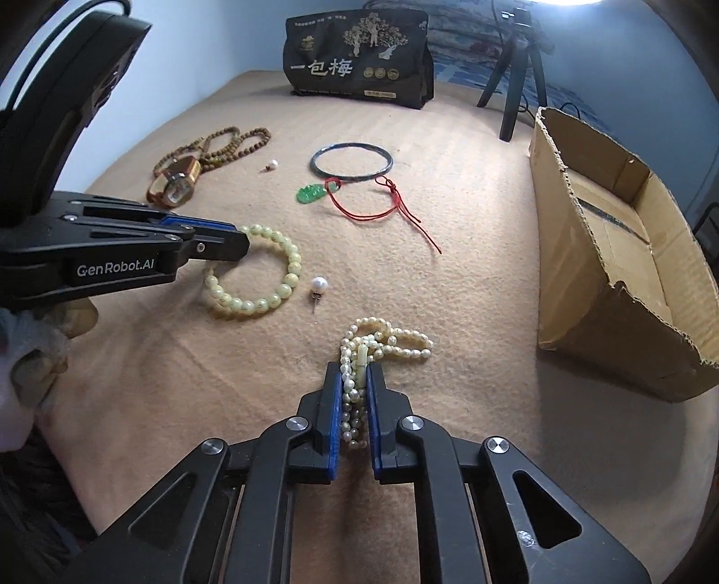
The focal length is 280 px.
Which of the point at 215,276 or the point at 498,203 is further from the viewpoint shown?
the point at 498,203

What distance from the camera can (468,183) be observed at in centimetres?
19.8

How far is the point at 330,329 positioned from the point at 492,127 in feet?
1.11

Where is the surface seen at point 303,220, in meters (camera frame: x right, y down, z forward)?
(-0.034, -0.053, 0.179)

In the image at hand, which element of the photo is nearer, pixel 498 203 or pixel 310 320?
pixel 310 320

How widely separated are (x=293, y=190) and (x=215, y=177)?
0.318 feet

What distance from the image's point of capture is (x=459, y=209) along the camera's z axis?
179 millimetres

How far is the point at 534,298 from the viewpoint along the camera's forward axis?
13.9 cm

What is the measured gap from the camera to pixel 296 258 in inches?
6.20

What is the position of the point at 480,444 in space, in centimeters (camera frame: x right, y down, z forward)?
(3.8, 4.4, 6.9)

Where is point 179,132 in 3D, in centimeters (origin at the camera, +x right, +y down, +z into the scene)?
(-28.5, -27.3, 32.5)

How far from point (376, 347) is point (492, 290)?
7.5 cm

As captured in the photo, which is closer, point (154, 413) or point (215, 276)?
point (154, 413)

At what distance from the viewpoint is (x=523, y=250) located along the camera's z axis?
0.516 feet

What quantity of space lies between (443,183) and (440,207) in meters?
0.03

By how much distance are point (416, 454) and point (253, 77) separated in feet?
2.37

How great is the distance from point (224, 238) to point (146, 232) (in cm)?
5.9

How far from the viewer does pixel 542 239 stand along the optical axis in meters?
0.15

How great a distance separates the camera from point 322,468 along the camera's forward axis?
63 millimetres

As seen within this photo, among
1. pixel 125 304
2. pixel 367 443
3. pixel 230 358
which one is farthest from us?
pixel 125 304

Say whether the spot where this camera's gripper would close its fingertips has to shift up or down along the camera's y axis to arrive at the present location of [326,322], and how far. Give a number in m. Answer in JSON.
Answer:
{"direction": "up", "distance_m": 0.025}

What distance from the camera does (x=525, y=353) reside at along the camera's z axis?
0.401 ft

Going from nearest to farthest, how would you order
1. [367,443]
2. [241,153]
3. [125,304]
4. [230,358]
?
[367,443], [230,358], [125,304], [241,153]

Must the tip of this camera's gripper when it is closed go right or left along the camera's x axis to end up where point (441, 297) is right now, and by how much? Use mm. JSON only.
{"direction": "right", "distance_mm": 46}

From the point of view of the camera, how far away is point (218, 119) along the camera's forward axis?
32.9 cm

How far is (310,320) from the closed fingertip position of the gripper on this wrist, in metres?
0.04

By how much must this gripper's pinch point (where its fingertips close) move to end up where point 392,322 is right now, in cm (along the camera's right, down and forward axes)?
(1.8, -2.5, 0.7)
